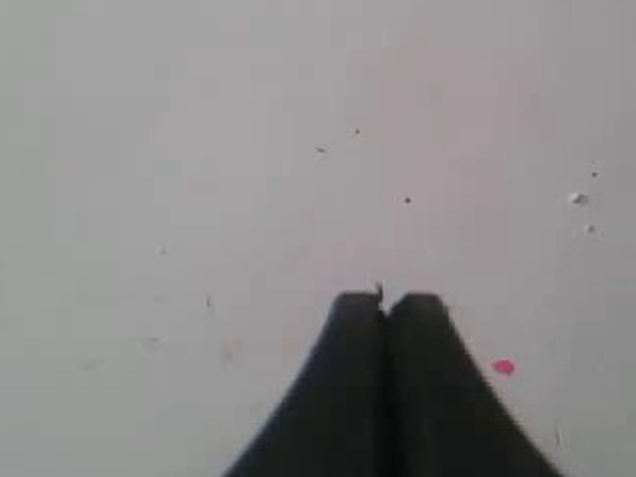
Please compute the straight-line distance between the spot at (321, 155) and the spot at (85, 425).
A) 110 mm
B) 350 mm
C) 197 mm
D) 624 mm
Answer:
A
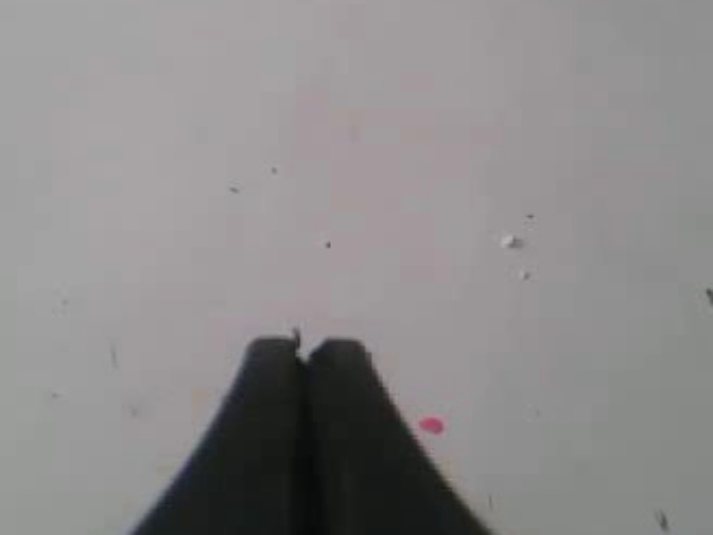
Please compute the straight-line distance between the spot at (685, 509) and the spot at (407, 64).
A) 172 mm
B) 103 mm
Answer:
A
